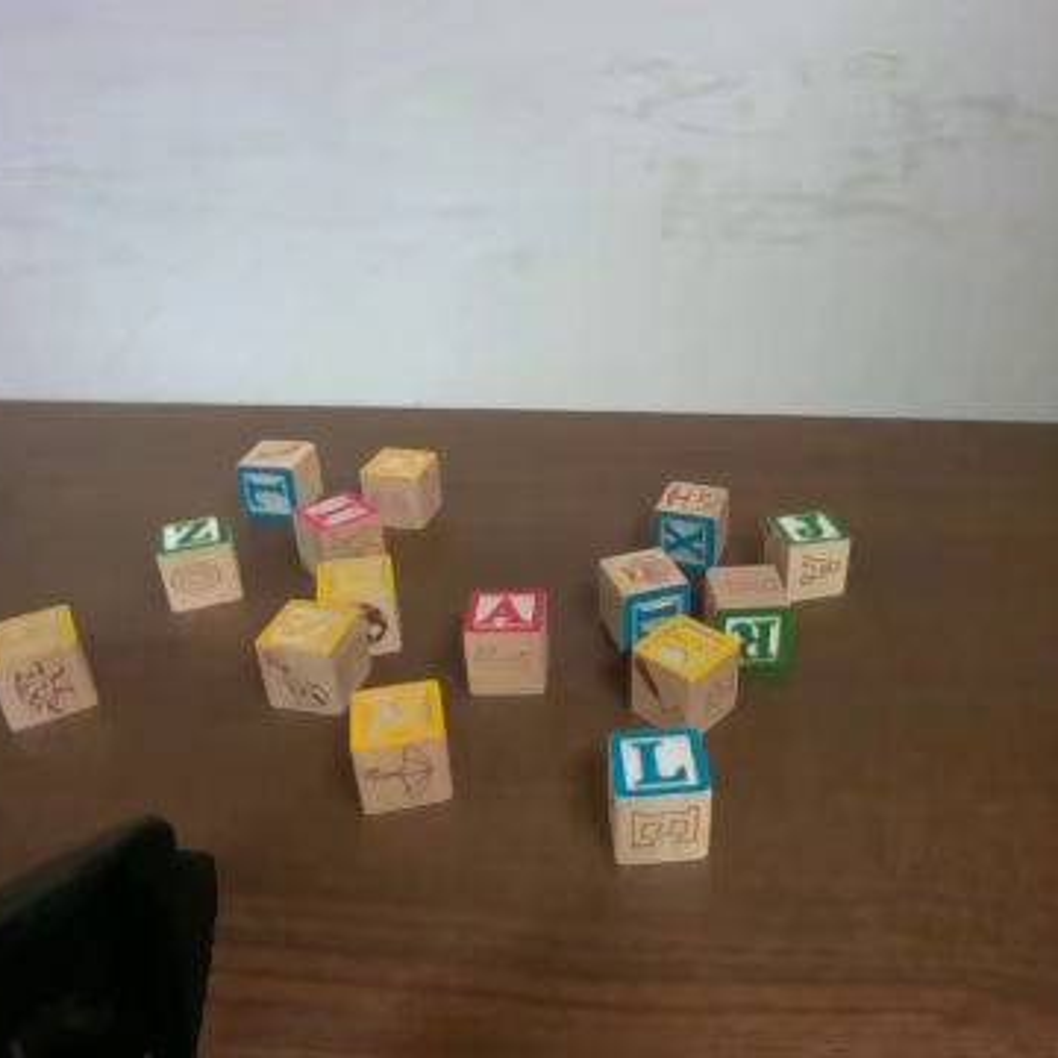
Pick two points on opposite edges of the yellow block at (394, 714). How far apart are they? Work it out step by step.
Physical size ~ 3.1 cm
Endpoints: (350, 721), (443, 708)
Size in pixels = sqrt((443 - 350)**2 + (721 - 708)**2) = 94 px
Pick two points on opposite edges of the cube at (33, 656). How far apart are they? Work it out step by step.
Physical size ~ 4.2 cm
Endpoints: (21, 615), (52, 719)
Size in pixels = sqrt((52 - 21)**2 + (719 - 615)**2) = 109 px
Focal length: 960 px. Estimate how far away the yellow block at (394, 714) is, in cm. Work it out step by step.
Depth = focal length * physical size / size in pixels = 960 * 3.1 / 94 = 31.7 cm
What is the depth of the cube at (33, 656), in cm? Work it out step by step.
Depth = focal length * physical size / size in pixels = 960 * 4.2 / 109 = 37.0 cm
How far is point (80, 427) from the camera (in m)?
0.602
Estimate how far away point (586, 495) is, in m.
0.530
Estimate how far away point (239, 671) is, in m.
0.392
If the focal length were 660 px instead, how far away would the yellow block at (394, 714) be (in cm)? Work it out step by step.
Depth = focal length * physical size / size in pixels = 660 * 3.1 / 94 = 21.8 cm
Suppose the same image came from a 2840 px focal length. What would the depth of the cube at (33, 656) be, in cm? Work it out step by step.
Depth = focal length * physical size / size in pixels = 2840 * 4.2 / 109 = 109.4 cm
